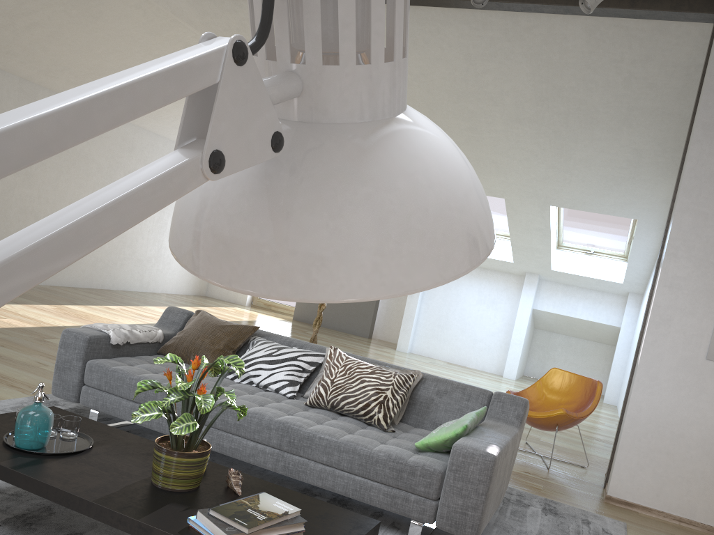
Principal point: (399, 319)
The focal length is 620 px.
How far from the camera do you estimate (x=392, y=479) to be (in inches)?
112

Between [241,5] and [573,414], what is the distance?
5027 millimetres

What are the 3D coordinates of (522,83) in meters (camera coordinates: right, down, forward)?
(1.17, -2.25, 5.91)

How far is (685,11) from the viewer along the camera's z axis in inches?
173

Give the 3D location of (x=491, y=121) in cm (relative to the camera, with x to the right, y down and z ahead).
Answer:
(97, -210, 659)

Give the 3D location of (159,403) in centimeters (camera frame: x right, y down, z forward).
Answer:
(-84, 30, 217)

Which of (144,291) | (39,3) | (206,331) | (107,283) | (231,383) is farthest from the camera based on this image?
(144,291)

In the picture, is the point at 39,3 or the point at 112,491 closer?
the point at 112,491

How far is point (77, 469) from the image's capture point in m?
2.14

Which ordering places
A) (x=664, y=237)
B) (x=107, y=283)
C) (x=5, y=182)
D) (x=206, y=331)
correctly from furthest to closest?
(x=107, y=283), (x=5, y=182), (x=664, y=237), (x=206, y=331)

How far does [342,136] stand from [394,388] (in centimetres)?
311

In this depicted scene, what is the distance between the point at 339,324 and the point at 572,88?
6.82m

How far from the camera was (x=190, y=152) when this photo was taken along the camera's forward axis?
200mm

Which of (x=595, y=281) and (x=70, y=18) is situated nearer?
(x=70, y=18)

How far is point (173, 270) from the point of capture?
11.8 m

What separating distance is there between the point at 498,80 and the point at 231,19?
2842 millimetres

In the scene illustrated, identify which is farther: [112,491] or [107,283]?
[107,283]

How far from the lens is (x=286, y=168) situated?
0.24 metres

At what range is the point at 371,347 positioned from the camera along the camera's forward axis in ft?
33.1

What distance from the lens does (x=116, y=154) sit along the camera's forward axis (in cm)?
997

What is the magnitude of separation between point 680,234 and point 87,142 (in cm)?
875

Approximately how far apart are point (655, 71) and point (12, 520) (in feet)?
18.0

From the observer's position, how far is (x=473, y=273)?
10.2 meters
